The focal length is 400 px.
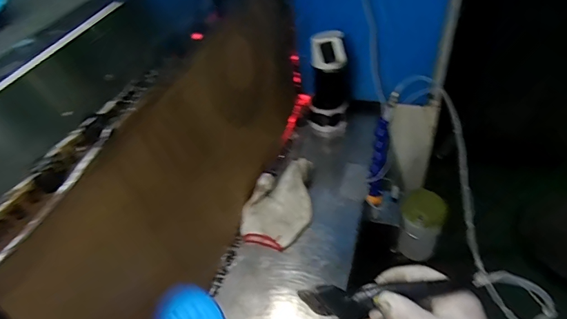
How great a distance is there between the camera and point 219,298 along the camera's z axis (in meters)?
0.598

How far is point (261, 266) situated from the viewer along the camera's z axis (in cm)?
63.4

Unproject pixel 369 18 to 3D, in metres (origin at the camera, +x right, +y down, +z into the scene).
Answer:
(0.161, -0.264, 0.752)

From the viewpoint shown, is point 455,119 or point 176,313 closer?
point 176,313

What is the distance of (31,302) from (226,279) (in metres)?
0.322

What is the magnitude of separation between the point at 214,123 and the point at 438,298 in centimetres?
37.6

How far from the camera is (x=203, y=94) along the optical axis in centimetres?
55.7

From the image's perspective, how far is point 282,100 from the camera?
2.697 ft

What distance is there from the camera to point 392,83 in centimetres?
82.4

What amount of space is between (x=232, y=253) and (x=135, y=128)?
0.983 ft

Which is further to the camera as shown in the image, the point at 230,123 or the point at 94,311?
the point at 230,123

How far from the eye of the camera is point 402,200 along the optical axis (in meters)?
0.737

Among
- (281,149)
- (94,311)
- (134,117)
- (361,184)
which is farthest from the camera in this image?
(281,149)

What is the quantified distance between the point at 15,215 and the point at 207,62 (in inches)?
12.89

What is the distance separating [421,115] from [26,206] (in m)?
0.773

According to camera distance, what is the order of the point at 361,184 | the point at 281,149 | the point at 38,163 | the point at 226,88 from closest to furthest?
the point at 38,163, the point at 226,88, the point at 361,184, the point at 281,149

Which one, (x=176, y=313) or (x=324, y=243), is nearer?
(x=176, y=313)

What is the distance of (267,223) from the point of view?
679 mm

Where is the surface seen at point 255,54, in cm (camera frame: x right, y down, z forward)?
(-4.8, -18.1, 69.1)

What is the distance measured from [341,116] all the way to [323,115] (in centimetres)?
4.1

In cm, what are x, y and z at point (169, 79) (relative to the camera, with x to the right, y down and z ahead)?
(-13.5, -9.5, 47.2)

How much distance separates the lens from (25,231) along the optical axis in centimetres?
32.0

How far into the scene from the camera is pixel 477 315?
33.3 centimetres
